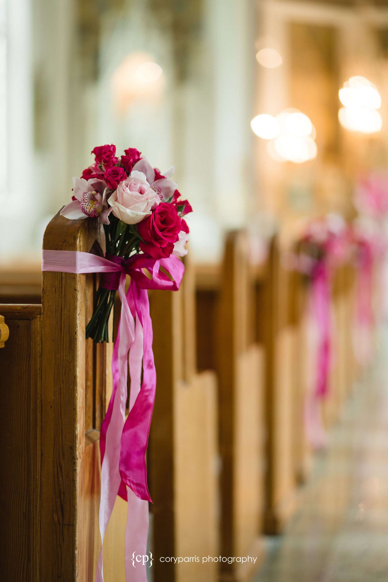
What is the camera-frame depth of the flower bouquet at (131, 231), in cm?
234.4
